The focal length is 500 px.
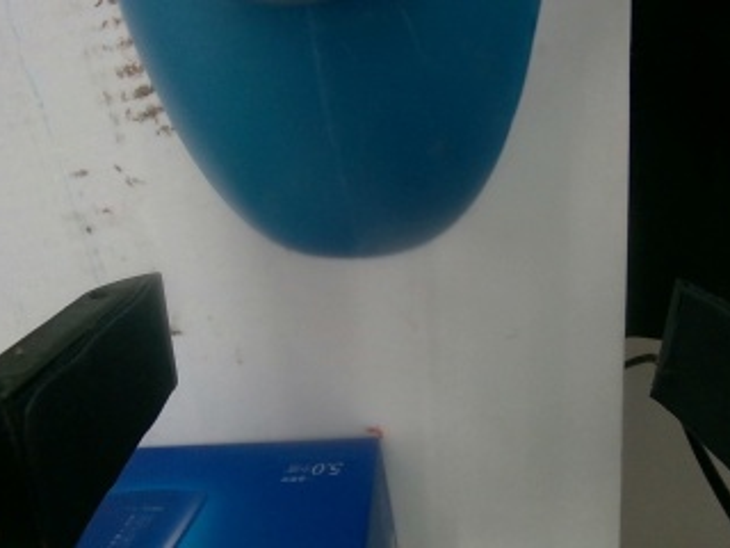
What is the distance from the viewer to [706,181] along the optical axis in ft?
1.117

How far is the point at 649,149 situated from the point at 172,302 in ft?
1.085

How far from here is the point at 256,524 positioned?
0.819 feet

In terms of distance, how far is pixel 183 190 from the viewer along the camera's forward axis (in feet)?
0.890

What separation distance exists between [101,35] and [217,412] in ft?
0.730

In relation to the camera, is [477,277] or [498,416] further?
[498,416]

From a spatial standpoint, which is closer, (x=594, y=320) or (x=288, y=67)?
(x=288, y=67)

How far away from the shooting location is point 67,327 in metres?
0.072

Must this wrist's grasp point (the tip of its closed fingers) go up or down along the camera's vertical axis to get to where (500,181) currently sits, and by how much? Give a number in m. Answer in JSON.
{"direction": "up", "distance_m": 0.055}

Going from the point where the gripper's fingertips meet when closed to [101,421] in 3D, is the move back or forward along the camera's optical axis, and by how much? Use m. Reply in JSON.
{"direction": "back", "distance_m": 0.042}

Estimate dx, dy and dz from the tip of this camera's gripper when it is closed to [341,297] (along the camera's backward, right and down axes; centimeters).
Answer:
(-16.8, -2.3, 0.6)

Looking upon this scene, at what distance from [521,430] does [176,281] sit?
0.731 ft

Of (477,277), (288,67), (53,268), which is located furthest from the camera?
(53,268)

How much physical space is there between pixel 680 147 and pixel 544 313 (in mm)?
171

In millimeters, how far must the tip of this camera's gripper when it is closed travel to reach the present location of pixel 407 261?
160

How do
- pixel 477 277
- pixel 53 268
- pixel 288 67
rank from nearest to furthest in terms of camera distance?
pixel 288 67
pixel 477 277
pixel 53 268

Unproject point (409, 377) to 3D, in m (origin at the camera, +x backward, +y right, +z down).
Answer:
(-0.294, 0.026, 0.061)

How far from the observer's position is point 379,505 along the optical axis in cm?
27.9

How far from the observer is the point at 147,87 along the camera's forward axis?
0.256m

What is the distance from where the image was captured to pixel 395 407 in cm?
30.1

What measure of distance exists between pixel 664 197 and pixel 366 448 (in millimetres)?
270

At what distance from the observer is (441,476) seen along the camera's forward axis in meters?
0.313

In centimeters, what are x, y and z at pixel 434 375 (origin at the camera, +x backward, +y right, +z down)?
(-29.2, 4.1, 6.0)

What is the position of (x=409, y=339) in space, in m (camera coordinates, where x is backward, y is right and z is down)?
(-0.286, 0.026, 0.037)

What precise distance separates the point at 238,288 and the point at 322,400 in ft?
0.281

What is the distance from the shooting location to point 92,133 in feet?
0.873

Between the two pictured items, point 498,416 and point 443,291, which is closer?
point 443,291
